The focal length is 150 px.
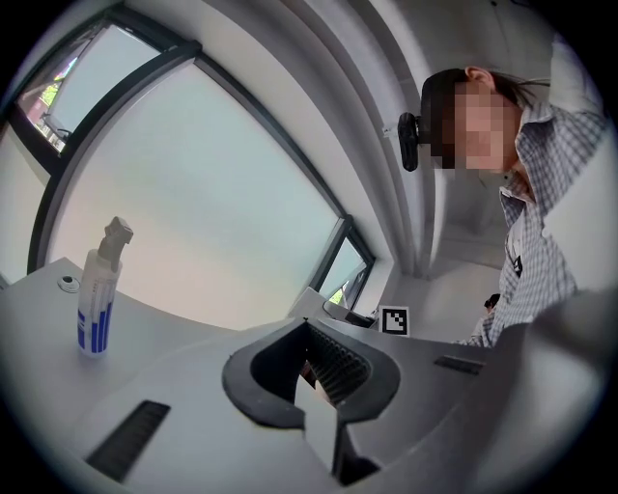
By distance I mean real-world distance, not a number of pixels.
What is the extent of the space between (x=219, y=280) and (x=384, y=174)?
1.310m

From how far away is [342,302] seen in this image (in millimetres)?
1868

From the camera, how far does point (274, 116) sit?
654 millimetres

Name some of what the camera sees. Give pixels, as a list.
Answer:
- checked shirt (541, 241)
- spray bottle (98, 299)

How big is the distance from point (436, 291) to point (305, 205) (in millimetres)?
2587

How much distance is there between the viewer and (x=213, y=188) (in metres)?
0.641

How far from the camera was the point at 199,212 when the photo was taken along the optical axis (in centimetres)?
61.9

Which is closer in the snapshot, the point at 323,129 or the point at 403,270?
the point at 323,129

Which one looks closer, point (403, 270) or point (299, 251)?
point (299, 251)

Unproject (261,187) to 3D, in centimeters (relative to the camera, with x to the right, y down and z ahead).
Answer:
(-27.7, -35.1, 81.4)

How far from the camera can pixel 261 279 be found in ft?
3.092

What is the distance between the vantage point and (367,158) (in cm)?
89.0

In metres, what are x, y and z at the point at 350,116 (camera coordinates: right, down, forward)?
(0.248, -0.765, 0.668)

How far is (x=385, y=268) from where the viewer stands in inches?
68.13

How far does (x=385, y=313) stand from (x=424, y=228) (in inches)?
54.27

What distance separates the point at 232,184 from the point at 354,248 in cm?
136.6

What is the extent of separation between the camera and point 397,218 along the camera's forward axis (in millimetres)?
1294

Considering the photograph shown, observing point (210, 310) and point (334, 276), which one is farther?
point (334, 276)
